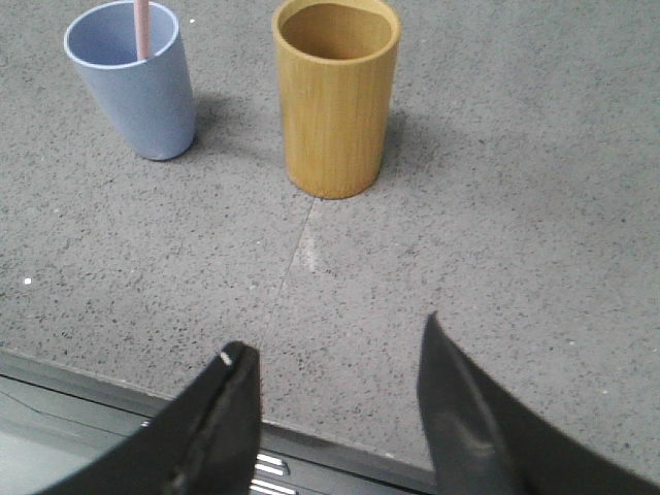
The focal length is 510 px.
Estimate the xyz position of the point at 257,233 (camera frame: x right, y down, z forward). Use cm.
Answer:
(-5.4, -0.2, 39.1)

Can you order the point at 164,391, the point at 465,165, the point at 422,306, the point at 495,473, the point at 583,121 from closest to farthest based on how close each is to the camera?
1. the point at 495,473
2. the point at 164,391
3. the point at 422,306
4. the point at 465,165
5. the point at 583,121

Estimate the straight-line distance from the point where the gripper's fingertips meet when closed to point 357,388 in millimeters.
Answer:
219

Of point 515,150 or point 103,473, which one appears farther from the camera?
point 515,150

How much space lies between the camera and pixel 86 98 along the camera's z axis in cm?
47.5

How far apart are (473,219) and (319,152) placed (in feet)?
0.44

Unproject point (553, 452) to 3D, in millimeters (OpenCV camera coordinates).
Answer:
(30, 29, 69)

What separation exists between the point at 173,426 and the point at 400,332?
28.0cm

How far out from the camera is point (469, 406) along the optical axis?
0.08 m

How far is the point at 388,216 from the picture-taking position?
40.0cm

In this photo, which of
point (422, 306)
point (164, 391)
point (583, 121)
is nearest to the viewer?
point (164, 391)

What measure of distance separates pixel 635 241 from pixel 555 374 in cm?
13.4

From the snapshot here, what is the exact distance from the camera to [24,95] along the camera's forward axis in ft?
1.56

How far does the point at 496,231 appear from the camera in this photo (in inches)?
15.46

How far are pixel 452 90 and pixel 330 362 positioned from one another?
290mm

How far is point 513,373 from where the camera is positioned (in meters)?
0.33

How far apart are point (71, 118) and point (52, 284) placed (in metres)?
0.17

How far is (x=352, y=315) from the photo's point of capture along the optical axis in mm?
353

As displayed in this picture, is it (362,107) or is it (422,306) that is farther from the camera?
(422,306)

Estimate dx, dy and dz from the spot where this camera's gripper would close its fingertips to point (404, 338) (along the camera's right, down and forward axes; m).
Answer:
(0.050, 0.038, 0.227)

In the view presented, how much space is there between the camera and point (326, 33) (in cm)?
36.4

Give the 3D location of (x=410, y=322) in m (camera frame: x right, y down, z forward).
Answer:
(0.058, 0.060, 0.350)

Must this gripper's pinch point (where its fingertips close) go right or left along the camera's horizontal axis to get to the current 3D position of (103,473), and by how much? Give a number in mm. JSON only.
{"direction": "left", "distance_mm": 32}

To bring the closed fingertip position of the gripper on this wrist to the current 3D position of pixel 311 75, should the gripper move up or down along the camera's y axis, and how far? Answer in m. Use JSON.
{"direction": "up", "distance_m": 0.129}

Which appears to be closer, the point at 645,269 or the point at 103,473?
the point at 103,473

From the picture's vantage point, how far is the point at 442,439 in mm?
91

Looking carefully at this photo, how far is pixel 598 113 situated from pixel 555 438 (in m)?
0.47
